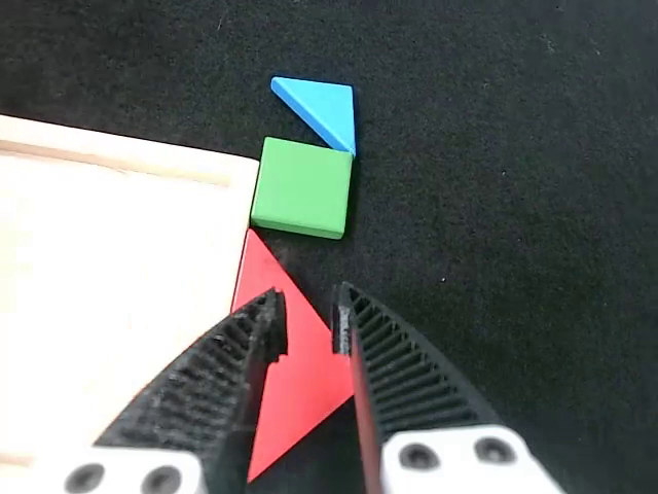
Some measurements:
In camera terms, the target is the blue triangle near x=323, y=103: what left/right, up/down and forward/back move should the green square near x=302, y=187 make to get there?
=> right 0.8 centimeters, up 3.6 centimeters and forward 1.5 centimeters
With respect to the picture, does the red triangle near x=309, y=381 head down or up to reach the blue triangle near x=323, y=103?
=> up
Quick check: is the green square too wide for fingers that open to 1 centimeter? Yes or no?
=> yes
